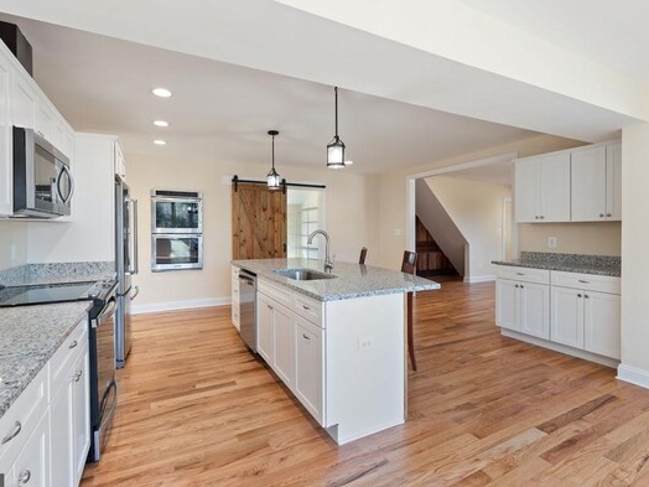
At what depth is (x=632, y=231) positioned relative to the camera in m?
2.92

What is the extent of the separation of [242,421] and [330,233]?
4806 millimetres

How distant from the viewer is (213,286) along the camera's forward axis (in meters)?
5.67

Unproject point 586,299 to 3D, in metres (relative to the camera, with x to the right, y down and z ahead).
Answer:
(2.49, 0.53, 3.35)

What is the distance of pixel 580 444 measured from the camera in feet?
6.87

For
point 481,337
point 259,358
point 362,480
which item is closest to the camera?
point 362,480

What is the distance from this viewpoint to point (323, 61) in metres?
1.78

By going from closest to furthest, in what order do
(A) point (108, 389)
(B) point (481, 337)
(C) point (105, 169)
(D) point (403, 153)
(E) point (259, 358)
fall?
(A) point (108, 389)
(C) point (105, 169)
(E) point (259, 358)
(B) point (481, 337)
(D) point (403, 153)

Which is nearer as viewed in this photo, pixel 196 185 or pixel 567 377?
pixel 567 377

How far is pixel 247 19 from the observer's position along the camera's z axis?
1422 mm

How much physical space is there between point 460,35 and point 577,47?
3.52ft

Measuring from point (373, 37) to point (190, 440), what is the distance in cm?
244

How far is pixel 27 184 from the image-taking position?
64.6 inches

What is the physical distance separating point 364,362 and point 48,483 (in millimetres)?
1562

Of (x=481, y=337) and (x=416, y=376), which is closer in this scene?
(x=416, y=376)

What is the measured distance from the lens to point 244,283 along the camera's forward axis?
347 centimetres

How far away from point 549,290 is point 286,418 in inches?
117

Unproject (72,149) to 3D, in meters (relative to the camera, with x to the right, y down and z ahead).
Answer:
(-2.04, -0.76, 2.69)

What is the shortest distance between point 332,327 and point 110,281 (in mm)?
1718

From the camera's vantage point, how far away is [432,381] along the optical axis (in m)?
2.93

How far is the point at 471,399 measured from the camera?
2617 millimetres

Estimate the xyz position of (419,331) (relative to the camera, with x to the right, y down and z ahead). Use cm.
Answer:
(117, 109, 432)

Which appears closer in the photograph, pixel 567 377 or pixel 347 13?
pixel 347 13
